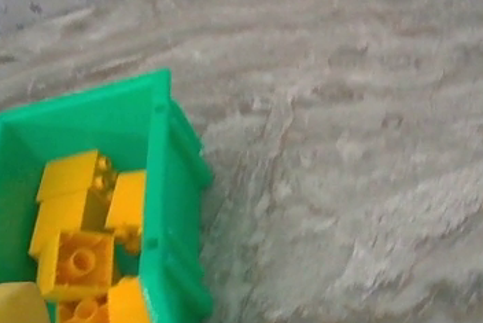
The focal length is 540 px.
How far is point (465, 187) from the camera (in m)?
0.317
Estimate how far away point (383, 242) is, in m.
0.305
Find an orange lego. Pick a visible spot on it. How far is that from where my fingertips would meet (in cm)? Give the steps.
Where the fingertips would meet: pixel (311, 305), depth ~ 9.3 cm
Orange lego: pixel (76, 263), depth ~ 29.1 cm
Forward = object depth - fingertip depth = 29.1 - 9.3 = 19.8 cm
Right of the fingertips ~ -12.6 cm
Down from the fingertips ~ 5.2 cm
Total distance = sqrt(forward**2 + right**2 + down**2) = sqrt(19.8**2 + (-12.6)**2 + 5.2**2) = 24.0 cm
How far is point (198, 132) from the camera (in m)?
0.401
